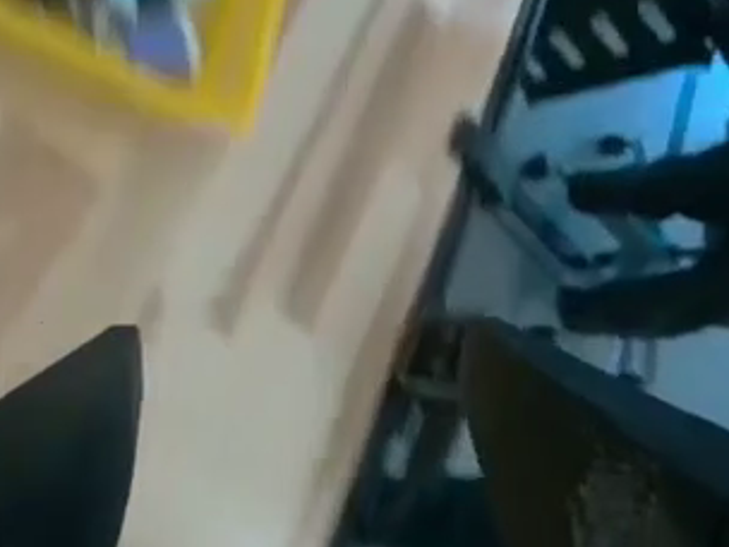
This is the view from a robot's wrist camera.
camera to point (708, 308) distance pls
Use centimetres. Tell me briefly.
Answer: The estimated depth of point (708, 308) from the camera is 155.7 cm.
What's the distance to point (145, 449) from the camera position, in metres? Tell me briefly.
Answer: Seen from the camera, point (145, 449) lies at a depth of 0.321 m.
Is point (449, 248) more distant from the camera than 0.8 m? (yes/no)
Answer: no
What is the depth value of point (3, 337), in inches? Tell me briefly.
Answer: Measured from the camera, point (3, 337) is 11.1 in away.
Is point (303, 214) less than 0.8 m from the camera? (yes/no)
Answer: yes
